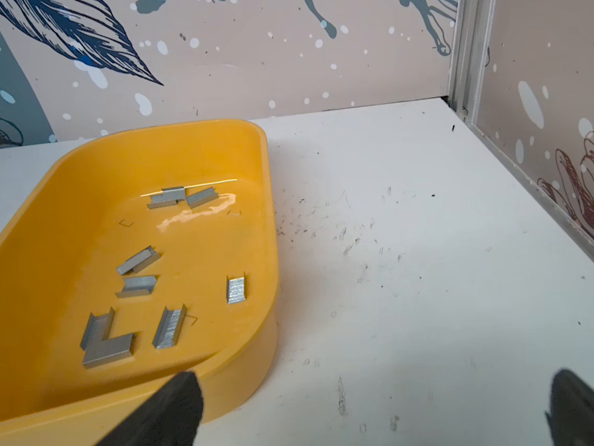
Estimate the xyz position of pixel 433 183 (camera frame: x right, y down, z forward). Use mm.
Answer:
(143, -38, 347)

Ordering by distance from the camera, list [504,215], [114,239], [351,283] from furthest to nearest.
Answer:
[114,239], [504,215], [351,283]

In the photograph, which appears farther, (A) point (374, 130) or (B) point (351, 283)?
(A) point (374, 130)

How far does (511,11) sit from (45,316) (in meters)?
0.516

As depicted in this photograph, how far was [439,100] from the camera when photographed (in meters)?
0.483

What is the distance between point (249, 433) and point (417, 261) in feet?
0.518

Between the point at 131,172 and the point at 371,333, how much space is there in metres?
0.264

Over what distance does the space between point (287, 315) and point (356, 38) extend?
14.80 inches

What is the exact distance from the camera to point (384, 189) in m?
0.350

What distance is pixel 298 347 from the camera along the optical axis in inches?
9.75

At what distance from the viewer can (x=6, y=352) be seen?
24.4 cm

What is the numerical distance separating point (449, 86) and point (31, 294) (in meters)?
0.531

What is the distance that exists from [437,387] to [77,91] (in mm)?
521

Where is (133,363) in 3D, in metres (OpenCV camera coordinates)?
(-0.096, 0.080, 0.258)

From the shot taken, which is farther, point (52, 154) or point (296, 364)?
point (52, 154)

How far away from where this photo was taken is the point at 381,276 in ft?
0.903

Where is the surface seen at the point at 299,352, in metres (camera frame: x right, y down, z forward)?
(0.005, 0.078, 0.245)

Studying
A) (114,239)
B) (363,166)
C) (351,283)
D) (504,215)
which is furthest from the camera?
(363,166)

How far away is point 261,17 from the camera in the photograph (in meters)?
0.456

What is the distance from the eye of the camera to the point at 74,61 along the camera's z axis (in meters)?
0.483

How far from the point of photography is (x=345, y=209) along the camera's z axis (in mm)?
338

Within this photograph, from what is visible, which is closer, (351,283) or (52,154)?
(351,283)

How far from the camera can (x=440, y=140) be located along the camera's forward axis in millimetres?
404
